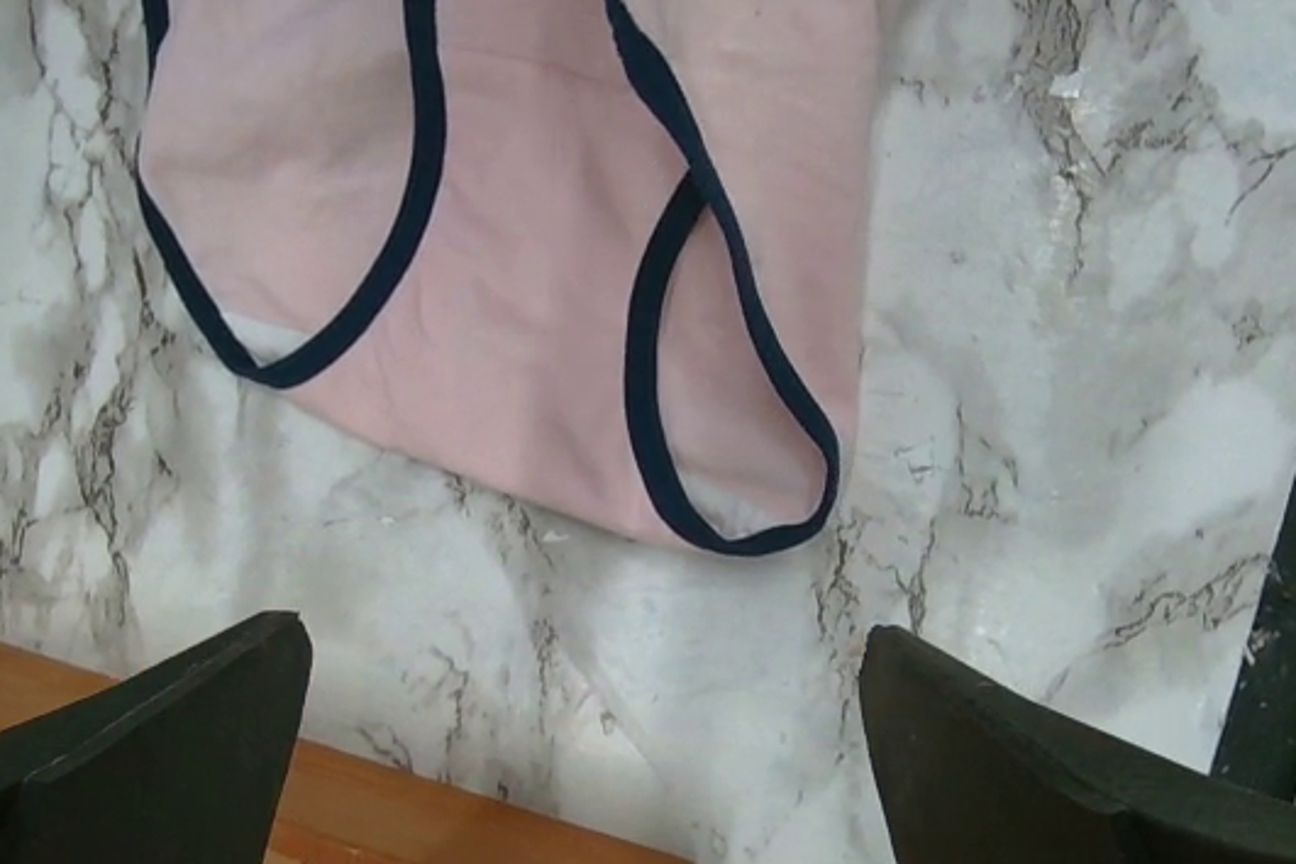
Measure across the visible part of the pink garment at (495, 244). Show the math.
Actual span: about 18.8 cm
Edge pixels: (159, 244), (862, 244)
Span in pixels = 862 - 159 = 703 px
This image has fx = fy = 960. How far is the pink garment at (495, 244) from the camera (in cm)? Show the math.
Distance from the camera = focal length * actual span / span in pixels = 960 * 18.8 / 703 = 25.7 cm
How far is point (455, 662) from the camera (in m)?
0.260
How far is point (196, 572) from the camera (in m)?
0.269
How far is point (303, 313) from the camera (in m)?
0.257
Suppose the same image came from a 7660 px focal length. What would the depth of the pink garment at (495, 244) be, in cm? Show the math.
Distance from the camera = focal length * actual span / span in pixels = 7660 * 18.8 / 703 = 204.8 cm
